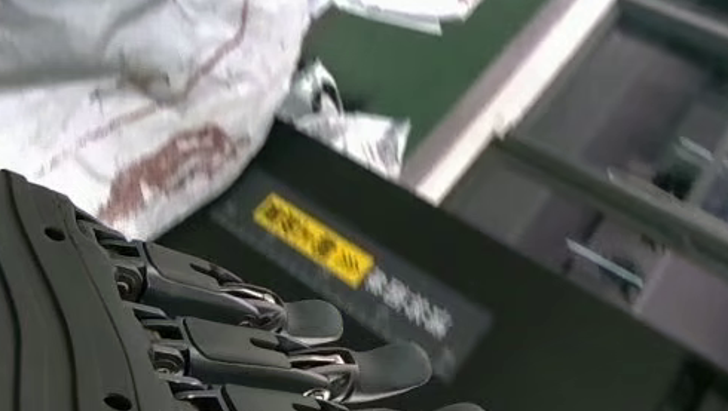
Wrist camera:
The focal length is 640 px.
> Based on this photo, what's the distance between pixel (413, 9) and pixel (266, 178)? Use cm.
Close to 19.8 cm.
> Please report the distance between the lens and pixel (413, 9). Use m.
It's roughly 0.551 m from the lens.
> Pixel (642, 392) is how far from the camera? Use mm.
Estimated at 365 mm.
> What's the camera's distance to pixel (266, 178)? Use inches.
19.4 in, roughly.
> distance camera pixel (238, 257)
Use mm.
Approximately 462 mm.
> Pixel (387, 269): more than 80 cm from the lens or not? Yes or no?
no
